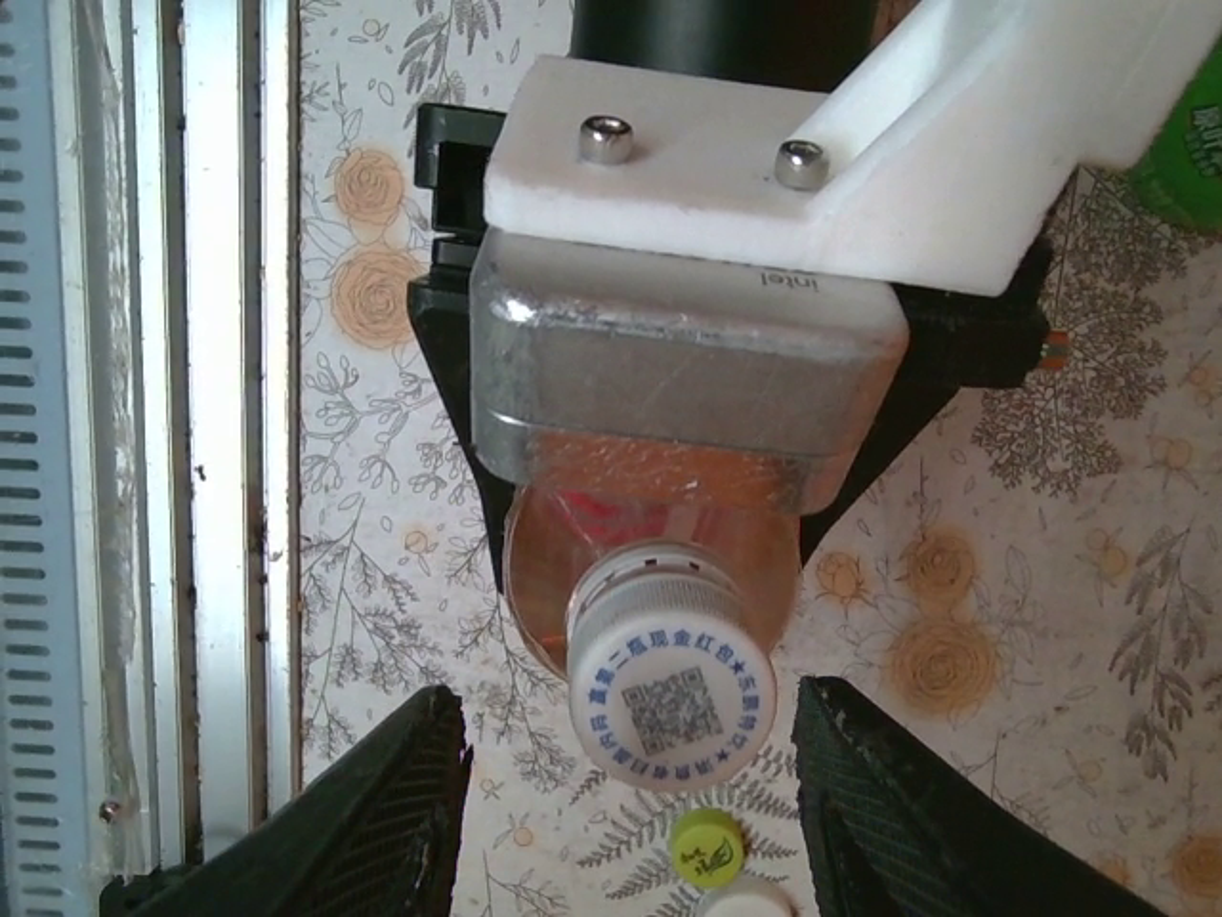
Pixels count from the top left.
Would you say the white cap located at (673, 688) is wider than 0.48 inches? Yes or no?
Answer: yes
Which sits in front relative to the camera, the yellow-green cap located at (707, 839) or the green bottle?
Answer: the green bottle
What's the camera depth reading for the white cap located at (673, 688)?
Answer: 4.0 inches
